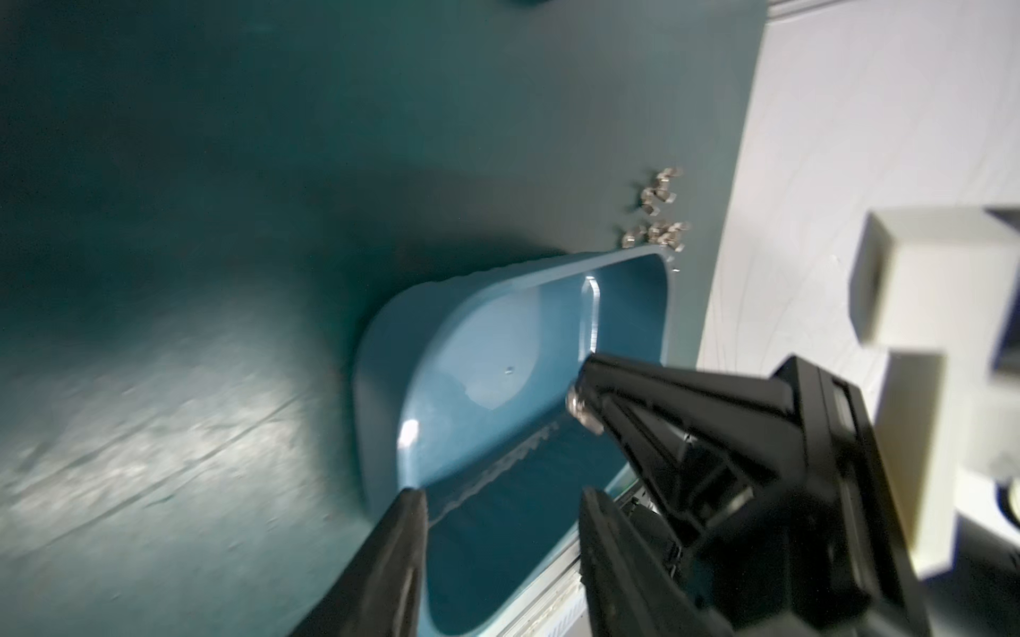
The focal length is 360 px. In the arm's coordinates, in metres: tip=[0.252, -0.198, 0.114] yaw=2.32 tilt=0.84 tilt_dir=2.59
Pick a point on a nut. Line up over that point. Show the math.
Nut: pixel (578, 404)
Where the gripper would land: (391, 424)
Gap right in the image ≈ 0.086 m
Gap up in the image ≈ -0.017 m (measured in the arm's xy plane; from this camera angle, the point appears above the landing spot)
Image right, in the arm's axes = (cos(yaw), sin(yaw)) = (cos(2.32), sin(2.32)) = (-0.681, 0.732)
Image up, in the arm's axes = (-sin(yaw), cos(yaw)) = (-0.732, -0.681)
Move = gap right × image right + gap up × image up = 0.086 × (-0.681, 0.732) + (-0.017) × (-0.732, -0.681) = (-0.046, 0.075) m
Target = tip + move = (0.252, -0.198) + (-0.046, 0.075) = (0.206, -0.123) m
Distance to move = √((-0.046)² + 0.075²) = 0.088 m
Lined up already (within 0.02 m)? 0.088 ≥ 0.02, so no
